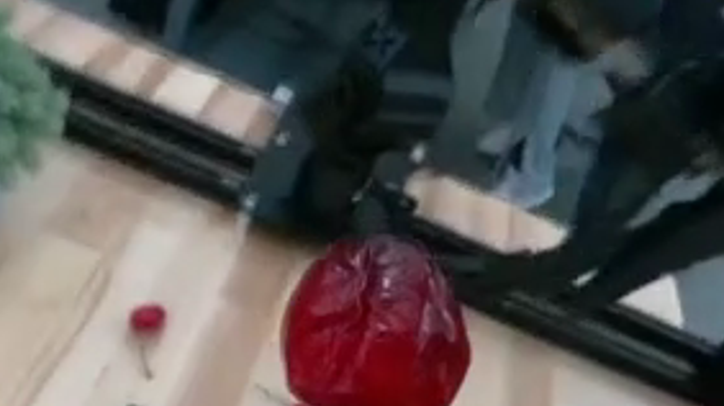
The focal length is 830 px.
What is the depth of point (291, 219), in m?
0.66
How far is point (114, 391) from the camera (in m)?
0.51
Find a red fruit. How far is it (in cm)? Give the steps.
Location: (373, 337)
Edge pixels: (291, 296), (463, 382)
Span in the image = √((463 − 291)² + (382 − 296)²) = 192 px
True span ≈ 2.3 cm
Distance from the camera = focal length × true span / span in the image = 830 × 2.3 / 192 = 9.9 cm
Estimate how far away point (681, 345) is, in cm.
71.3
